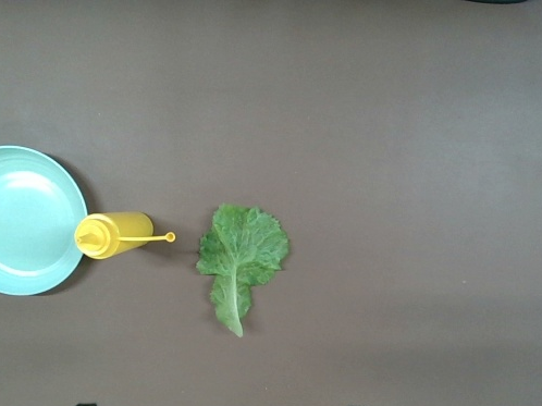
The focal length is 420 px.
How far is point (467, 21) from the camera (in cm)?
53.0
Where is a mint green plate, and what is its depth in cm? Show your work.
Position in the image: (13, 218)
Opposite edges: (3, 292), (22, 147)
Apparent size = √((22 − 3)² + (292 − 147)²) = 146 px
True size ≈ 19.8 cm
Depth = focal length × true size ÷ apparent size = 420 × 19.8 ÷ 146 = 57.0 cm
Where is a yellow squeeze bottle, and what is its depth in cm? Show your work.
Position in the image: (112, 234)
Opposite edges: (119, 212), (128, 249)
Apparent size = √((128 − 119)² + (249 − 212)²) = 38 px
True size ≈ 4.3 cm
Depth = focal length × true size ÷ apparent size = 420 × 4.3 ÷ 38 = 47.5 cm
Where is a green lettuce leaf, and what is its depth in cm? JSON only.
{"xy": [243, 250], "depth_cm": 56.4}
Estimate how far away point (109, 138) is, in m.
0.562
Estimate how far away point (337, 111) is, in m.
0.550
